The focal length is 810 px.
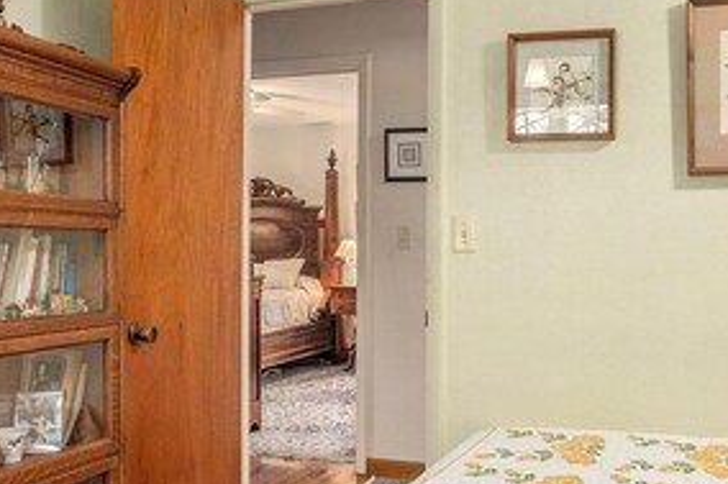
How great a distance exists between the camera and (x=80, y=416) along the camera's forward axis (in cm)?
220

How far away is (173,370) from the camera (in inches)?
101

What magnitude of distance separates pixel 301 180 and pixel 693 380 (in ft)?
19.6

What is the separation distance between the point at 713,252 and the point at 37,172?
1.92 metres

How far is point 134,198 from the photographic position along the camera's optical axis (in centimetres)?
234

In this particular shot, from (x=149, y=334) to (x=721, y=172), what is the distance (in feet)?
5.80

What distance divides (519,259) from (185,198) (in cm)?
109

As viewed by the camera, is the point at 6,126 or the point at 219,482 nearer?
the point at 6,126

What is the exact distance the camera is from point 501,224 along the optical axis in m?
2.72

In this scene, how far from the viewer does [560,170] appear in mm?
2643

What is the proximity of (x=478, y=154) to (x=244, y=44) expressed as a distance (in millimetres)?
994

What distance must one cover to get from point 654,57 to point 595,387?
1.09 meters

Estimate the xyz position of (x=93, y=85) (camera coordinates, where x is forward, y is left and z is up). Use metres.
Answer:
(2.18, 0.66, 0.39)

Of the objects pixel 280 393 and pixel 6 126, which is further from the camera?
pixel 280 393

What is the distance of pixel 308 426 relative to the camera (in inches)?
192

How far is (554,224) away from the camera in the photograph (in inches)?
104

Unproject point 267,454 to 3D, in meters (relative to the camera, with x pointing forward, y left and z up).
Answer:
(4.32, 0.48, -1.12)

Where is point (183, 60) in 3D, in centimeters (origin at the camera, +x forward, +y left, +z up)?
(263, 54, 56)

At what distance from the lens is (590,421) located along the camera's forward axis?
8.47 feet

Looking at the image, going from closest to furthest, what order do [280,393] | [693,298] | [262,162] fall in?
[693,298], [280,393], [262,162]

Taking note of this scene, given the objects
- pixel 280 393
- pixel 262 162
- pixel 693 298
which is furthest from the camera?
pixel 262 162

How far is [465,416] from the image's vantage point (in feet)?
9.11
